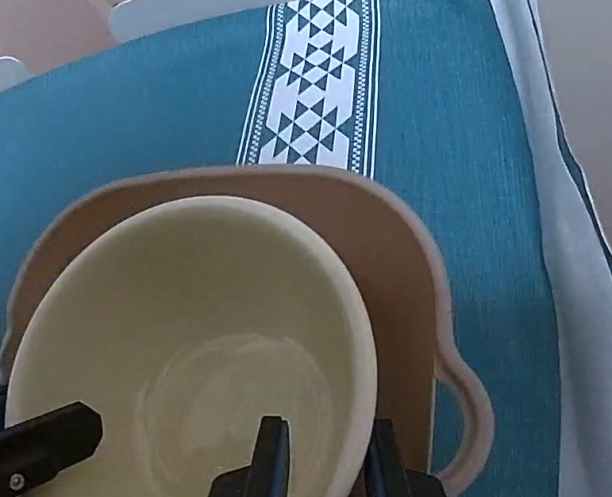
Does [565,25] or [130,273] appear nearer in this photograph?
[130,273]

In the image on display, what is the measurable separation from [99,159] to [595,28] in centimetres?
44.4

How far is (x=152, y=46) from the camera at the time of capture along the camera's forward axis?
0.30 m

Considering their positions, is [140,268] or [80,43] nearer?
[140,268]

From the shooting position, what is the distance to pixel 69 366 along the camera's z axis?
0.461ft

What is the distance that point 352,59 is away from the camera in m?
0.24

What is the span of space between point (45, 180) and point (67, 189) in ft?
0.10

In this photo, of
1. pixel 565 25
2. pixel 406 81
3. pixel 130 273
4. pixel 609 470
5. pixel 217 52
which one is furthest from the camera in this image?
pixel 565 25

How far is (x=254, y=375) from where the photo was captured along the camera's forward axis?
15.4 centimetres

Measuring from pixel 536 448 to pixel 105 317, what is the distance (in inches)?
5.96

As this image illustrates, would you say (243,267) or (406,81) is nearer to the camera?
(243,267)

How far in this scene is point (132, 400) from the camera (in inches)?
6.04

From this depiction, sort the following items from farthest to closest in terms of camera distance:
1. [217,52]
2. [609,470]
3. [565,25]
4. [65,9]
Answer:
[65,9] > [565,25] > [217,52] > [609,470]

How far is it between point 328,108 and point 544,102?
0.11 m

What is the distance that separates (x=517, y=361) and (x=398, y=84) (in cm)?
14.0

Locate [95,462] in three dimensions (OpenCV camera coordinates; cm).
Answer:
(-6.7, 6.5, 13.2)

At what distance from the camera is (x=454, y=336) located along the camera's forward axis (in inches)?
6.59

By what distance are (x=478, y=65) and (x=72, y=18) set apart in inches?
52.30

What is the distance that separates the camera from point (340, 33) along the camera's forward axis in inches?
9.95

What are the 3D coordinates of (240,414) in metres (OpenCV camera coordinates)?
(-0.021, 0.053, 0.149)

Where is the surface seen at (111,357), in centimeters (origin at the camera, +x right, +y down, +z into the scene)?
(-6.5, 3.5, 15.1)

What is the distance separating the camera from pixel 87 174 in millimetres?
274

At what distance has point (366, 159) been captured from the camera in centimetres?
21.2
